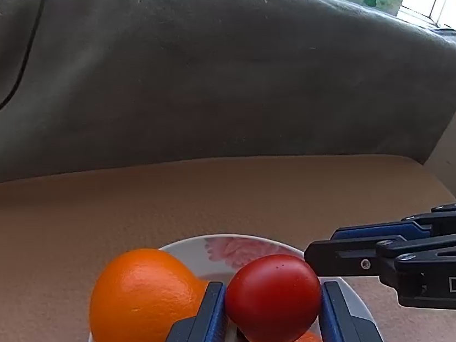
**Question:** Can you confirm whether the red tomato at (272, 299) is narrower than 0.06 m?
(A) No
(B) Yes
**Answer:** (B)

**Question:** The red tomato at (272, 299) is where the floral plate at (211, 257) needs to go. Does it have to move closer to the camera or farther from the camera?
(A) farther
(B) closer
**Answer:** (B)

